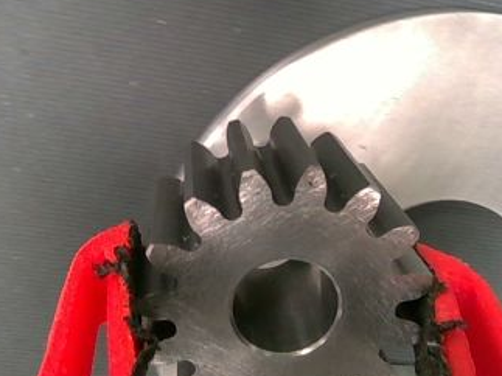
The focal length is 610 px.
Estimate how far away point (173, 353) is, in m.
0.09
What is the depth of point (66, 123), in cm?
13.0
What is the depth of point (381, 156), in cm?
13.1
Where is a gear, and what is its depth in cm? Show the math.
Location: (282, 288)
Edge pixels: (150, 262), (428, 286)
Size in pixels = √((428 - 150)² + (286 - 262)²) = 279 px
Actual size ≈ 3.9 cm
Distance from the camera = focal length × actual size / size in pixels = 610 × 3.9 / 279 = 8.5 cm
